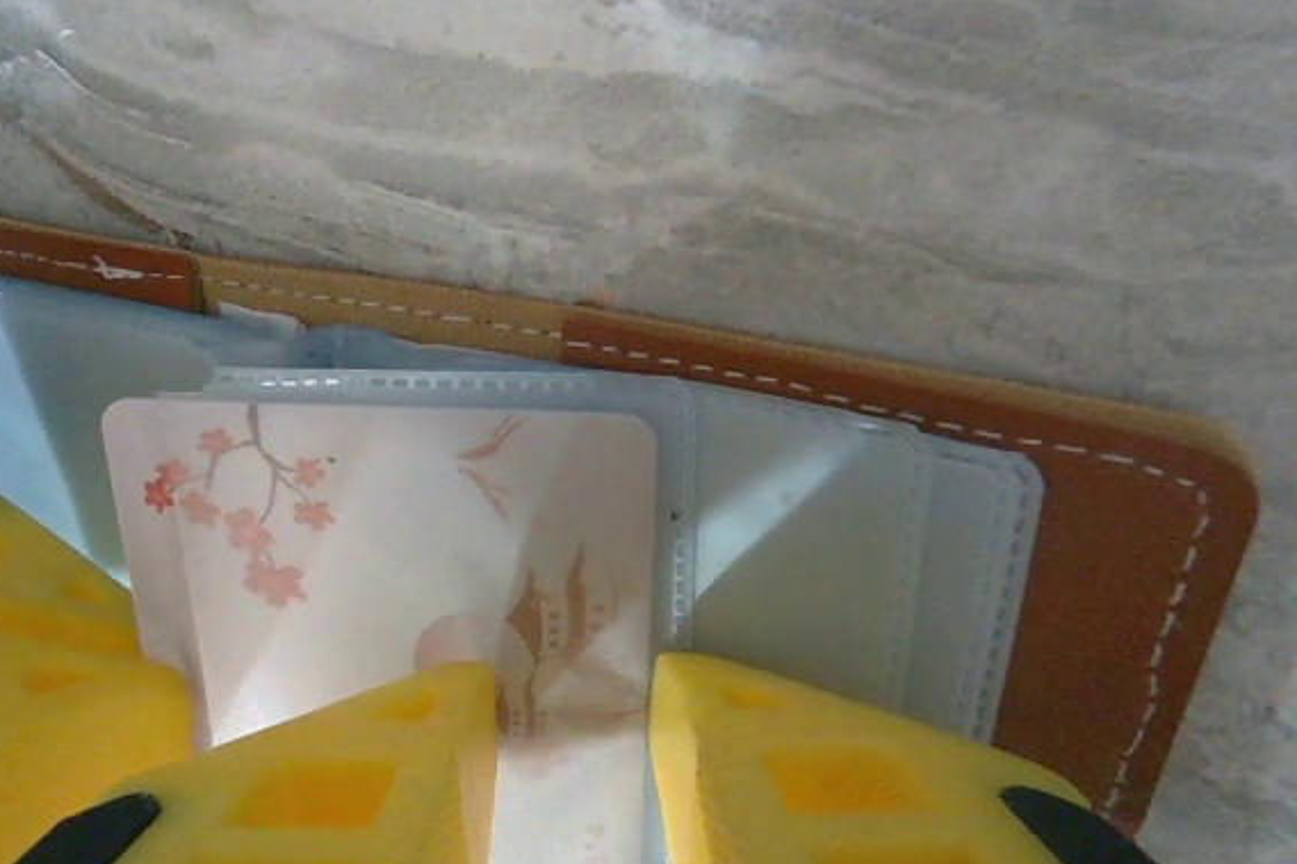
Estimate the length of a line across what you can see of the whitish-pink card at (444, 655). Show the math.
True size: about 5.3 cm
Edge pixels: (143, 645), (649, 662)
Apparent size = sqrt((649 - 143)^2 + (662 - 645)^2) = 506 px
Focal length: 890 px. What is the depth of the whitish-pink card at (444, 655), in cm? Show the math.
Distance from the camera = focal length * true size / apparent size = 890 * 5.3 / 506 = 9.3 cm
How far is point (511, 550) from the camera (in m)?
0.09
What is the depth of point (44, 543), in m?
0.10
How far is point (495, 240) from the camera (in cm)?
8.9
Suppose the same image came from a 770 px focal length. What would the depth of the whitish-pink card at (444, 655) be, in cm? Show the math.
Distance from the camera = focal length * true size / apparent size = 770 * 5.3 / 506 = 8.1 cm
